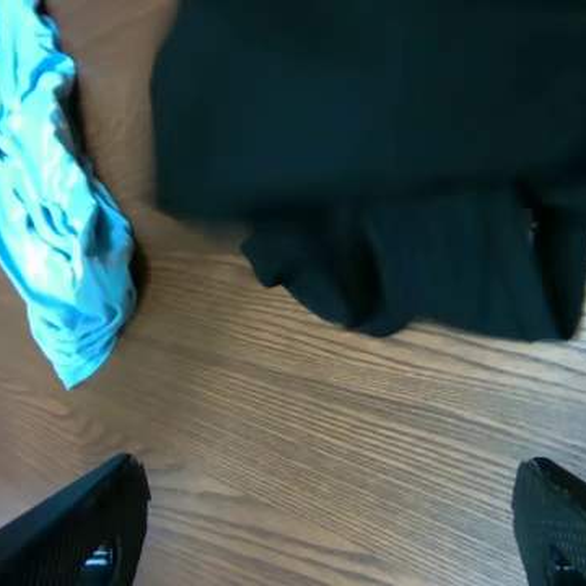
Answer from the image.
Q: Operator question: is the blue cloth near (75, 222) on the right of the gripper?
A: No
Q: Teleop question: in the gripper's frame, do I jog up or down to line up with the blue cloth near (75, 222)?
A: Down
